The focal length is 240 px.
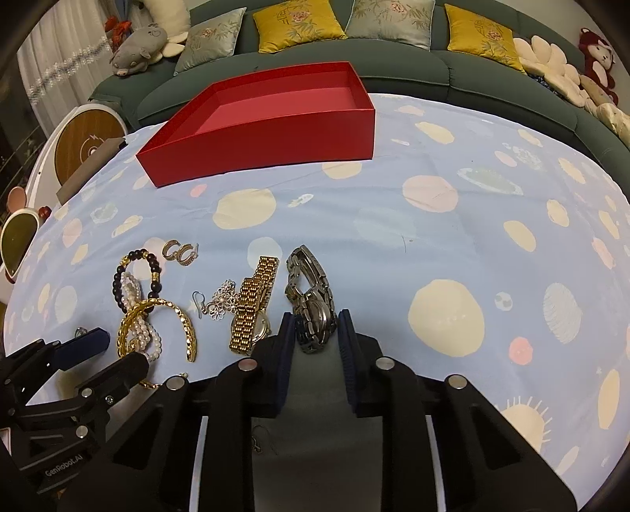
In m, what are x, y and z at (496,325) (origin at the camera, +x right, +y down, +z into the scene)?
(0.107, 0.041, 0.109)

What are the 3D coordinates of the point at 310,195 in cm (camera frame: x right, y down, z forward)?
(-0.4, -4.7, 18.4)

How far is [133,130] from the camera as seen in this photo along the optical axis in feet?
2.965

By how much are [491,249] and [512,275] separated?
0.024 m

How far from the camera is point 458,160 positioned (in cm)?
19.7

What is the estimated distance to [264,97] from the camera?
0.343 metres

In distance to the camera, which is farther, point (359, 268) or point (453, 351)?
point (359, 268)

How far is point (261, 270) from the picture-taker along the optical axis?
0.490ft

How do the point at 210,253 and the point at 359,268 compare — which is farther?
the point at 210,253

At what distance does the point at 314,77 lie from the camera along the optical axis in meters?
0.321

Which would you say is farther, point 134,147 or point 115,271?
point 134,147

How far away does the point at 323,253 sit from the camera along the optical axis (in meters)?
0.152

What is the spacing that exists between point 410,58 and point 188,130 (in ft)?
2.607

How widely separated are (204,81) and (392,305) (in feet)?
3.595

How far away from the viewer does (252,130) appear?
0.179m

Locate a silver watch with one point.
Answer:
(311,303)

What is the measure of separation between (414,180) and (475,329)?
12.8 cm

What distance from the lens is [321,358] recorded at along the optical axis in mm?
116
